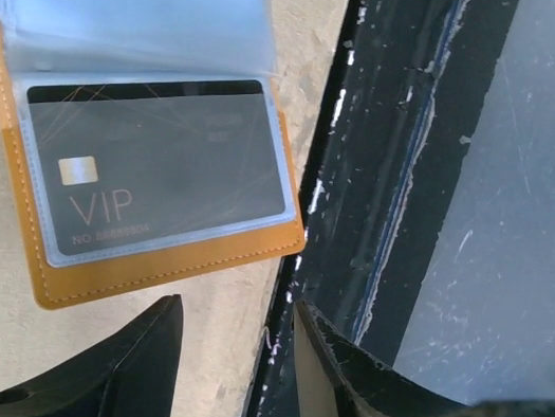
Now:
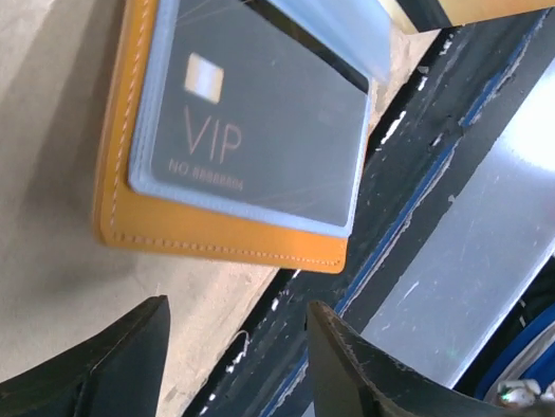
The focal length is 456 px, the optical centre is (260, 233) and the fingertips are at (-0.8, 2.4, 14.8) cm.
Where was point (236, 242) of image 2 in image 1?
[166, 267]
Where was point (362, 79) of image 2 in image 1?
[249, 84]
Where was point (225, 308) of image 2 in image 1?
[237, 312]
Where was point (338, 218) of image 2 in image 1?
[274, 208]
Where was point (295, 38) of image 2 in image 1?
[154, 96]
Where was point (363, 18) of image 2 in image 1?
[225, 38]
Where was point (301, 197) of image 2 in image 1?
[218, 209]
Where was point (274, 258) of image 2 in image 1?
[217, 264]
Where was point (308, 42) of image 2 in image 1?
[170, 91]
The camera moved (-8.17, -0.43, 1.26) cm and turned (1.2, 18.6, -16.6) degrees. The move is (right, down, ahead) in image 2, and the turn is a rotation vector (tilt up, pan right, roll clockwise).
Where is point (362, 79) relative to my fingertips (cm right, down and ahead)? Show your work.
Same point in image 1: (249, 84)
Lens distortion: small
Without the rotation = (249, 84) rotated by (-1.2, -18.6, 16.6) degrees = (142, 69)
Parallax in x = 142 - 362 = -220 px
Pixels from centre = 142 - 260 = -118 px
Depth = (focal length · move right - pixels from centre · move ahead) / parallax = (456 · (-8.17) - (-118) · 1.26) / (-220) = (-3725.52 - (-148.68)) / (-220) = -3576.84 / (-220) = 16.3 cm
Right of the camera = (x - centre x) · depth / focal length = (362 - 260) · 16.3 / 456 = 3.6 cm
Down from the camera = (y - centre y) · depth / focal length = (79 - 233) · 16.3 / 456 = -5.5 cm
From the fingertips = (right, down, depth) - fingertips = (3.6, -5.5, 16.3) - (-0.8, 2.4, 14.8) = (4.4, -7.9, 1.5) cm
Between the fingers? no
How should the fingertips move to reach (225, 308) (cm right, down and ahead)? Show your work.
Same point in image 1: (237, 312)
Lens distortion: small
Without the rotation = (237, 312) rotated by (-1.2, -18.6, 16.6) degrees = (56, 295)
Parallax in x = 56 - 225 = -169 px
Pixels from centre = 56 - 260 = -204 px
Depth = (focal length · move right - pixels from centre · move ahead) / parallax = (456 · (-8.17) - (-204) · 1.26) / (-169) = (-3725.52 - (-257.04)) / (-169) = -3468.48 / (-169) = 20.5 cm
Right of the camera = (x - centre x) · depth / focal length = (225 - 260) · 20.5 / 456 = -1.6 cm
Down from the camera = (y - centre y) · depth / focal length = (308 - 233) · 20.5 / 456 = 3.4 cm
From the fingertips = (right, down, depth) - fingertips = (-1.6, 3.4, 20.5) - (-0.8, 2.4, 14.8) = (-0.8, 1.0, 5.7) cm
Between the fingers? no
